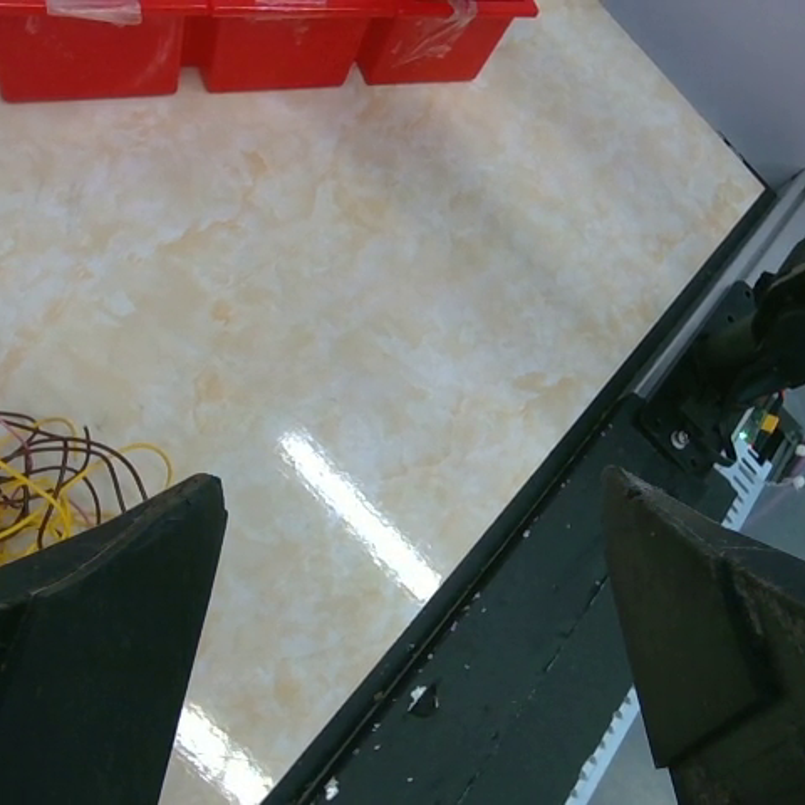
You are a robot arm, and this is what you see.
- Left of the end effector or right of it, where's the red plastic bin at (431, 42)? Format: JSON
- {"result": "right"}
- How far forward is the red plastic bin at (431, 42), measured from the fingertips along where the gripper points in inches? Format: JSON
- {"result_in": 16.2}
